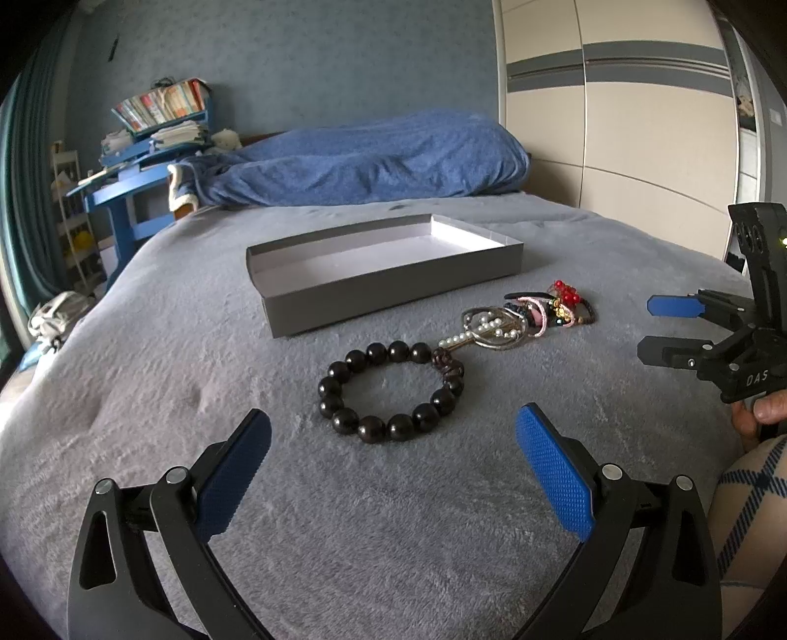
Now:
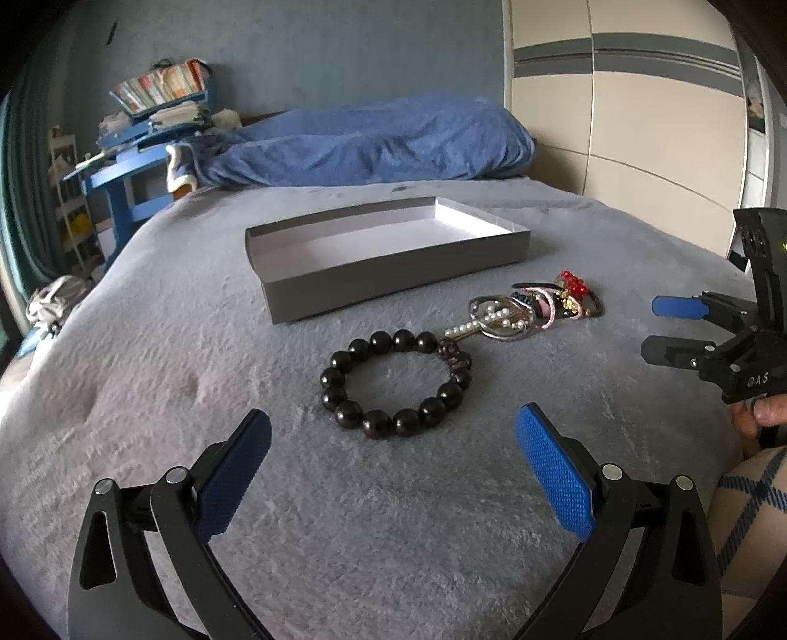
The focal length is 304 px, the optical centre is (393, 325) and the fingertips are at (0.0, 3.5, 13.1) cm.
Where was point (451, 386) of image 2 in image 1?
[444, 393]
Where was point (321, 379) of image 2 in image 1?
[319, 388]
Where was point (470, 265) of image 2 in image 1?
[465, 278]
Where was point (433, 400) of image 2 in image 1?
[426, 406]
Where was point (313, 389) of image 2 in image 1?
[311, 398]
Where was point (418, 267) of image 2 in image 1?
[414, 281]
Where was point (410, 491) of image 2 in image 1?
[404, 492]
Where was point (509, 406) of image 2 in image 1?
[502, 412]
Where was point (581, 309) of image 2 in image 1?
[574, 317]
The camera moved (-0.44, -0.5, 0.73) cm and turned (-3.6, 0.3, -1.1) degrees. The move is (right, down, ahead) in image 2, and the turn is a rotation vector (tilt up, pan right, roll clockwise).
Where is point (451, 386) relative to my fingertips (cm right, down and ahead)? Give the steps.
Same point in image 1: (444, 393)
Lens distortion: small
With the camera's turn undone = (444, 393) rotated by (3.6, -0.3, 1.1) degrees = (441, 374)
Shift in y = 374 - 386 = -12 px
Pixels from centre = 374 - 325 = 49 px
Depth = (focal length * move down - pixels from centre * move ahead) / shift = (304 * (-0.5) - 49 * 0.73) / (-12) = (-152 - 35.77) / (-12) = -187.77 / (-12) = 15.6 cm
Right of the camera ≈ 3.1 cm
Down from the camera ≈ 3.3 cm
Offset = (right, down, depth) - fingertips = (3.1, 3.3, 15.6) - (0.0, 3.5, 13.1) = (3.1, -0.2, 2.5) cm
If I closed now, would that point be between the fingertips? no
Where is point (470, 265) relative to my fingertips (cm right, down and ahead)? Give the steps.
Same point in image 1: (465, 278)
Lens distortion: small
With the camera's turn undone = (465, 278) rotated by (3.6, -0.3, 1.1) degrees = (465, 260)
Shift in x = 465 - 470 = -5 px, too small to triangulate
Depth ≈ 28.7 cm
Right of the camera ≈ 7.5 cm
Down from the camera ≈ -5.8 cm
Offset = (right, down, depth) - fingertips = (7.5, -5.8, 28.7) - (0.0, 3.5, 13.1) = (7.5, -9.3, 15.6) cm
If I closed now, would that point be between the fingertips? no
